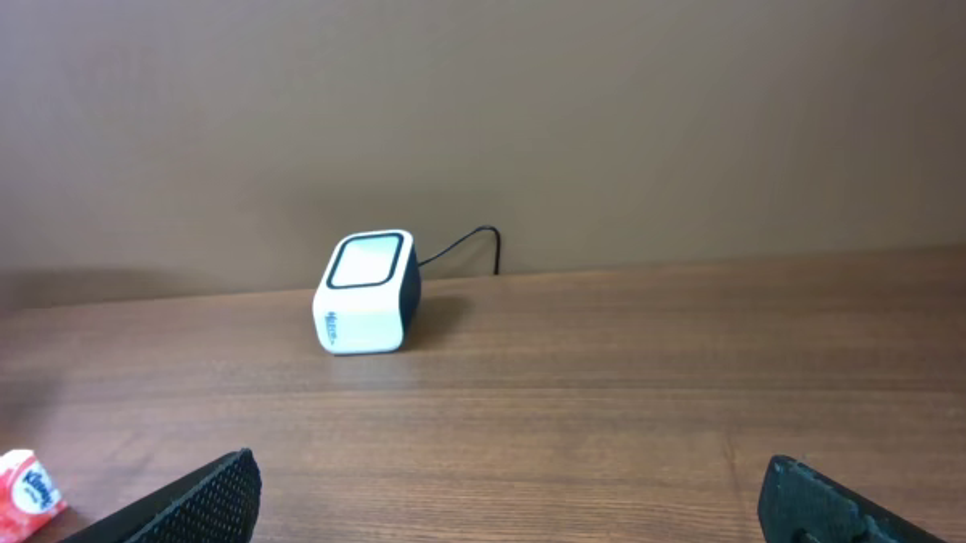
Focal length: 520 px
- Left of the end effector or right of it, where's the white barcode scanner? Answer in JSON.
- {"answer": "left"}
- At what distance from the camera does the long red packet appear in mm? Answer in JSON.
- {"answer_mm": 351}
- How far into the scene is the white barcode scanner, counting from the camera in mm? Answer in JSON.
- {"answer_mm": 503}
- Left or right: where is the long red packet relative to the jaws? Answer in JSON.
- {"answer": "left"}
